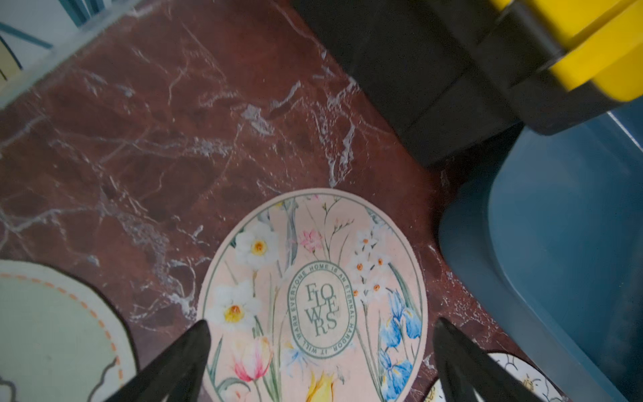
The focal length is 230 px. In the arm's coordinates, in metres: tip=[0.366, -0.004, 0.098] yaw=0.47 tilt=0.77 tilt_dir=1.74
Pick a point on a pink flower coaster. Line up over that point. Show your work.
Pink flower coaster: at (312, 296)
Going straight down, the gripper lands at: (291, 298)
Error right in the image ~ 0.017 m
Error up in the image ~ 0.001 m
Image right, in the arm's axes = (cos(yaw), sin(yaw)) = (cos(0.47), sin(0.47)) = (0.892, 0.453)
Image up, in the arm's axes = (-sin(yaw), cos(yaw)) = (-0.453, 0.892)
Move = error right * image right + error up * image up = 0.017 * (0.892, 0.453) + 0.001 * (-0.453, 0.892) = (0.015, 0.009) m
Target = tip + move = (0.366, -0.004) + (0.015, 0.009) = (0.381, 0.005) m
Length of the move = sqrt(0.015**2 + 0.009**2) = 0.017 m
Lined up already (within 0.02 m)? 0.017 < 0.02, so yes
